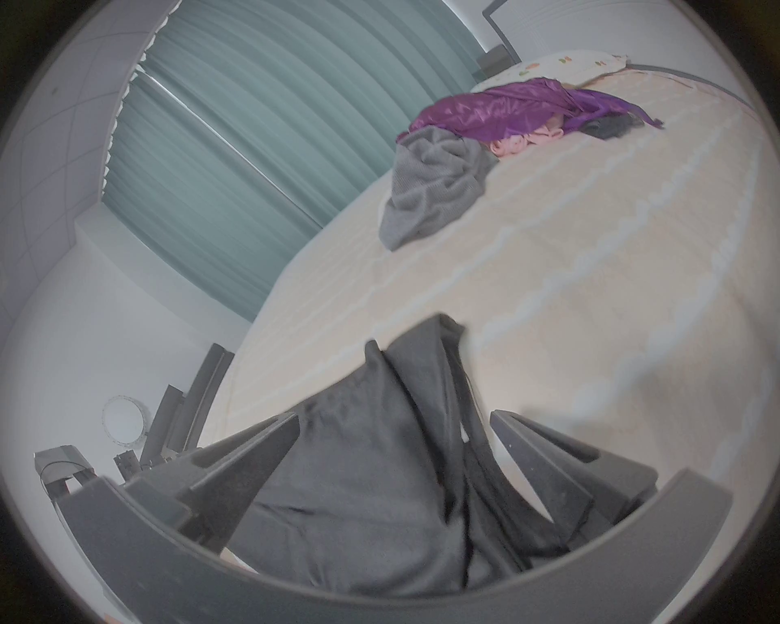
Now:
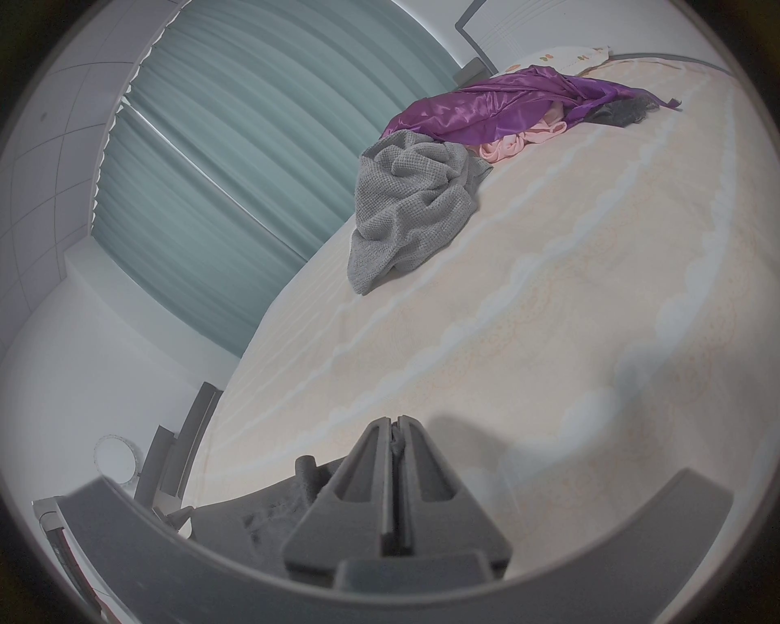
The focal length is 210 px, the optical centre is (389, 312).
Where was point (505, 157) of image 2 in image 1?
[510, 153]
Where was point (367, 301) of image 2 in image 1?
[396, 255]
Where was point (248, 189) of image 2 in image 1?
[266, 156]
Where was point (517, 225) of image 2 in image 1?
[507, 207]
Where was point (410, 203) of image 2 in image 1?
[436, 185]
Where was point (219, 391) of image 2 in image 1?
[229, 352]
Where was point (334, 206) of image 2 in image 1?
[350, 176]
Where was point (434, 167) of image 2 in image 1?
[454, 161]
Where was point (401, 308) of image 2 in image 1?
[424, 257]
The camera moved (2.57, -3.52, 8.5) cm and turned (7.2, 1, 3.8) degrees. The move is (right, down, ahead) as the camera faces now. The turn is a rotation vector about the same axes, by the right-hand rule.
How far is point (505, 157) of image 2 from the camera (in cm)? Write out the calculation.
Same point in image 1: (510, 153)
Lens distortion: too large to triangulate
Depth ≈ 22.4 cm
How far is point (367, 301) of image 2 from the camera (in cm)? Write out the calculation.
Same point in image 1: (396, 255)
Lens distortion: small
With the camera's turn undone = (396, 255) rotated by (-7.2, -1, -3.8) degrees = (389, 282)
Shift in x = 389 − 367 = 22 px
Pixels from centre = 389 − 389 = 0 px
Depth = (focal length × move right − pixels from centre × move ahead) ÷ shift = (210 × 2.57 − 0 × 8.5) ÷ 22 = (539.7 − 0) ÷ 22 = 539.7 ÷ 22 = 24.5 cm
